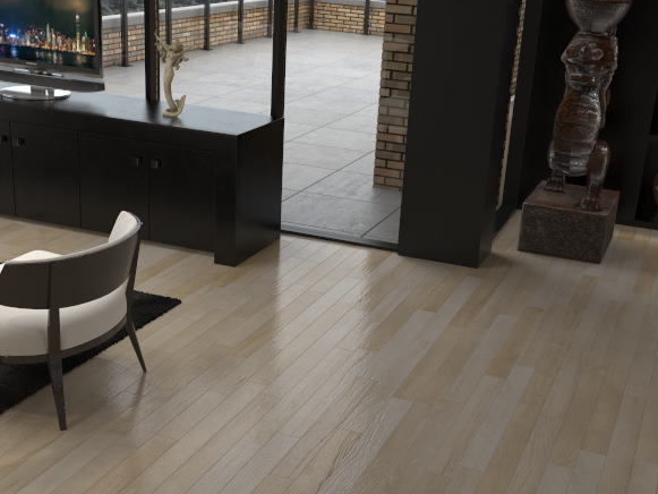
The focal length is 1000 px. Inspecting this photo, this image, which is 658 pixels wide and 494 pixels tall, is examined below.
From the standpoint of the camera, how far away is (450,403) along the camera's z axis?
411 cm

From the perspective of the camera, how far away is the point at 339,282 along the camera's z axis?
17.9 feet

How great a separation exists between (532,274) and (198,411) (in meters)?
2.52

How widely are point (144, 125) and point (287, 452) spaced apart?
2516 millimetres

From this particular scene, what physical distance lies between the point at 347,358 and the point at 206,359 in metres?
0.63

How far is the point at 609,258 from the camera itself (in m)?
6.11

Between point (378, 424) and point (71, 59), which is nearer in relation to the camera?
point (378, 424)

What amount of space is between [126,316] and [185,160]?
5.59 ft

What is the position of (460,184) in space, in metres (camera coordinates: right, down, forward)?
(0.75, -0.36, 5.70)

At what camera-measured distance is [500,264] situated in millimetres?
5893

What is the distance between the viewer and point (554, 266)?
19.4ft

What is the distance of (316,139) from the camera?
6068 mm

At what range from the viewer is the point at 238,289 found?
17.3ft

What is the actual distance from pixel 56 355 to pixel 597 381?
2320mm

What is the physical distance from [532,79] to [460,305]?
225cm

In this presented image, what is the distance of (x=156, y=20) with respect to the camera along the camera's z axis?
625 cm

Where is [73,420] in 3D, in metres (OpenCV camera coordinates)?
(-0.98, 0.67, 3.82)

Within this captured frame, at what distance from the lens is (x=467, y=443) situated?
379 cm

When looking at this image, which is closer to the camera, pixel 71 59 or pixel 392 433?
pixel 392 433

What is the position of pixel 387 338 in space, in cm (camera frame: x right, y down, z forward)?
(28, 44, 474)

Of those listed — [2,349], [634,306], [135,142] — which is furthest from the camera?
[135,142]

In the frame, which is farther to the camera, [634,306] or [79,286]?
[634,306]

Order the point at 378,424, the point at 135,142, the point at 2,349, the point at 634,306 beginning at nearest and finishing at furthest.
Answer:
the point at 2,349, the point at 378,424, the point at 634,306, the point at 135,142
